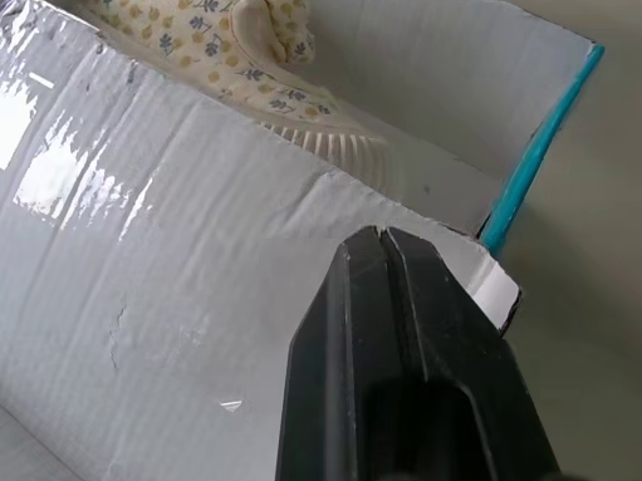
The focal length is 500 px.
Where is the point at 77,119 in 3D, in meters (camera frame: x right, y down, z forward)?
(-0.072, -0.036, 0.147)

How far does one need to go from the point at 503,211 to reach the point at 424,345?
83 mm

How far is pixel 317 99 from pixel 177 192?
2.74 inches

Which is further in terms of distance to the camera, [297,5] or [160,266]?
[297,5]

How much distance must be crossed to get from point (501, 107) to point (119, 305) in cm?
18.7

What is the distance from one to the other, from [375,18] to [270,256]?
0.159 meters

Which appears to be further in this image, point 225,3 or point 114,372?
point 225,3

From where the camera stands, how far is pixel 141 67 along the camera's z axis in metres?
0.143

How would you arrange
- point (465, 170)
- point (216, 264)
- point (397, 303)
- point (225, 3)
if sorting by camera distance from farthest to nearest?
point (465, 170) → point (225, 3) → point (216, 264) → point (397, 303)

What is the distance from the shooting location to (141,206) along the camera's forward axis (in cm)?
13.7

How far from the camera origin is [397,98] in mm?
257

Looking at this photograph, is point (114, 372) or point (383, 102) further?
point (383, 102)

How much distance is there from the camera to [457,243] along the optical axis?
109mm

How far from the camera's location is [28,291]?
14.8 cm

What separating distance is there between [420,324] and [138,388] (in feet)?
0.332

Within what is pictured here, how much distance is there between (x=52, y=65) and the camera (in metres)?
0.151

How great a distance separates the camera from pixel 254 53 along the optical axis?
179 mm

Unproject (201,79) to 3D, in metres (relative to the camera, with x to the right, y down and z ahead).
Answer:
(-0.041, -0.055, 0.169)

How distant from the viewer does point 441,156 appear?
0.261 meters

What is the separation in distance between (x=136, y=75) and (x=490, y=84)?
161mm

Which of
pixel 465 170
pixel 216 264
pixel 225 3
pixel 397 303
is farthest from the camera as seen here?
pixel 465 170

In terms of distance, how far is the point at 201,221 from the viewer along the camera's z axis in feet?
0.429

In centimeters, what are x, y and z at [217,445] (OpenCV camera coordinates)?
(-2.6, 5.3, 13.0)
